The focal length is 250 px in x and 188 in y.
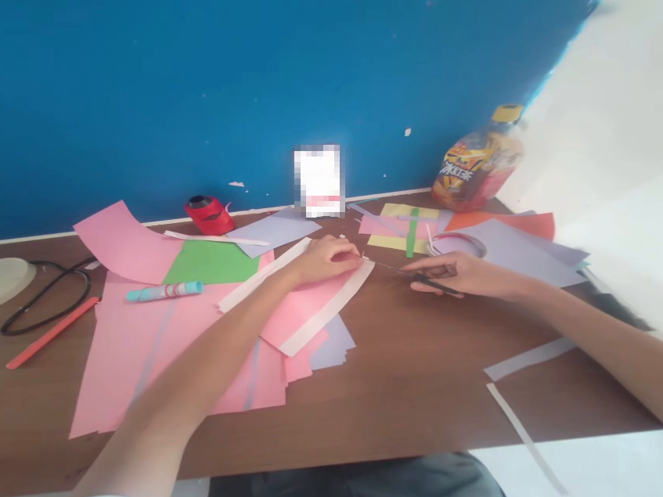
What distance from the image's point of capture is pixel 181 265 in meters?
0.405

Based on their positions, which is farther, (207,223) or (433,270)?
(207,223)

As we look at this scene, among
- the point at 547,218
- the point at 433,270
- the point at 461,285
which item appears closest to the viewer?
the point at 461,285

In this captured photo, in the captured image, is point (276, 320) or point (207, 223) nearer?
point (276, 320)

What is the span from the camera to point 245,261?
0.411 meters

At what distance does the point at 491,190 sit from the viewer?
1.420 feet

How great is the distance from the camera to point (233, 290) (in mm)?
362

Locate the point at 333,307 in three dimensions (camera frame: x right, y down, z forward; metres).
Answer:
(0.002, 0.110, 0.344)

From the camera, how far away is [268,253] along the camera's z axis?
42.4cm

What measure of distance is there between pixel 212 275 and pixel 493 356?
408 millimetres

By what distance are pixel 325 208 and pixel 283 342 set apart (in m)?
0.303

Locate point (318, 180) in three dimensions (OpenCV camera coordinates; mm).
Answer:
(-25, -165, 451)

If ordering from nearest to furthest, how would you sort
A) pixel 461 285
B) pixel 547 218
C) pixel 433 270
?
pixel 461 285, pixel 433 270, pixel 547 218

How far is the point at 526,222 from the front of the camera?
1.431ft

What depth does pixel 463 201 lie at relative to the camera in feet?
1.491

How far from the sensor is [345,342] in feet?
1.020

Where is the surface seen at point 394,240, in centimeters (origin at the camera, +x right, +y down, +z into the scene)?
(10.7, -1.8, 44.0)

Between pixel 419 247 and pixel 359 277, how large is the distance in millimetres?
134

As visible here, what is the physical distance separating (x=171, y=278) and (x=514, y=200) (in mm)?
620

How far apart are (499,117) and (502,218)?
0.204m

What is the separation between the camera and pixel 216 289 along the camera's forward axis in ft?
1.202

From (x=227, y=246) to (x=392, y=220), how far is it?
12.46 inches

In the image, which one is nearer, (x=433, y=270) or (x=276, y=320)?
(x=276, y=320)
